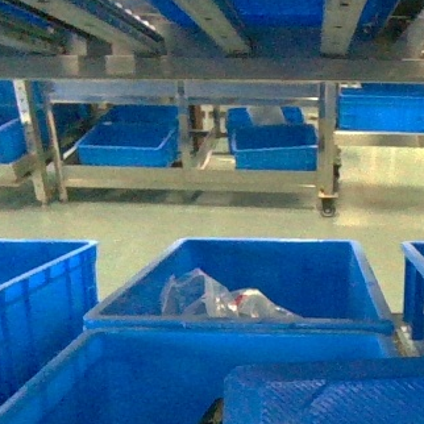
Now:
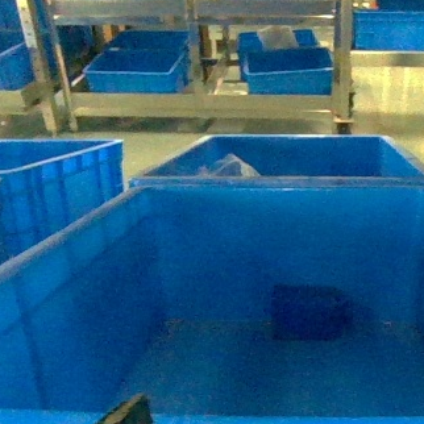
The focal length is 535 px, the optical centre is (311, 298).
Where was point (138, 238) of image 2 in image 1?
[87, 388]
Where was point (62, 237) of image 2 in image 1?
out of view
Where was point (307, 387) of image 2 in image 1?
out of view
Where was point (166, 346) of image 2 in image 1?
out of view
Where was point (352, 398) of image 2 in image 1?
out of view
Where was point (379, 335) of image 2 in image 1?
out of view
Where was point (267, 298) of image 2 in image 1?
out of view
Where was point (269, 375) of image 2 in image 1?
out of view
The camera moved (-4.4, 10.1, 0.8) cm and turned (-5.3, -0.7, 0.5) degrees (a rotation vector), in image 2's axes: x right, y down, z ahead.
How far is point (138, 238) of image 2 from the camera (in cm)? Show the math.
In image 1: (87, 388)
Lens distortion: small
Without the rotation = (87, 388) rotated by (5.3, 0.7, -0.5) degrees = (98, 339)
Parallax in y = 339 - 238 = 101 px
Pixels from centre = 339 - 298 = 41 px
Depth = (focal length * move down - pixels from centre * move ahead) / parallax = (535 * 10.1 - 41 * 0.8) / 101 = (5403.5 - 32.8) / 101 = 5370.7 / 101 = 53.2 cm
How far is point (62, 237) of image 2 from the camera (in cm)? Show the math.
In image 1: out of view, so can't triangulate
Estimated depth ~ 37.7 cm
